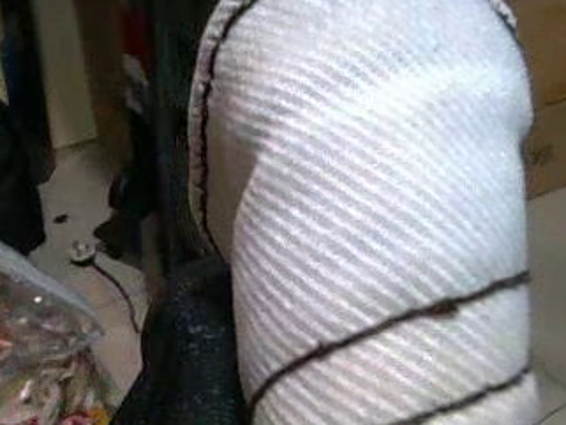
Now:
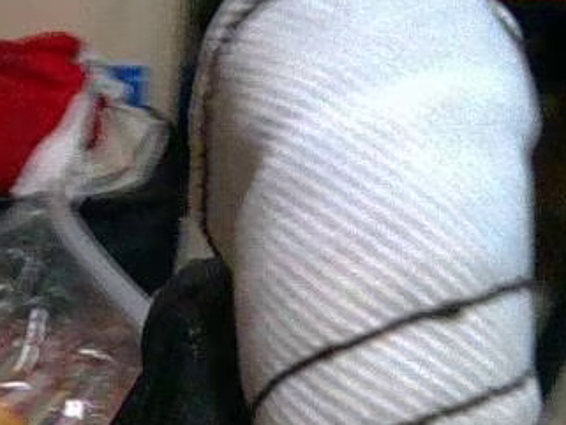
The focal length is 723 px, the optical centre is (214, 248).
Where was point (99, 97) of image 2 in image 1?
out of view
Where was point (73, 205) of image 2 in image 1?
out of view
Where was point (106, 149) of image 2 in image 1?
out of view
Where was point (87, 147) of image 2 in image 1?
out of view
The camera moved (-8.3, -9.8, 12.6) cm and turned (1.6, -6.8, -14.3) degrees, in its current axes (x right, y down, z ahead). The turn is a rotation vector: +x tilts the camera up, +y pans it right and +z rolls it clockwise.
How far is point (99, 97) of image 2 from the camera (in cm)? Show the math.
Match in image 1: out of view, so can't triangulate
Estimated depth ~ 121.5 cm
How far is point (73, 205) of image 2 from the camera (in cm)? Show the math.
Match in image 1: out of view, so can't triangulate
Estimated depth ~ 110.8 cm
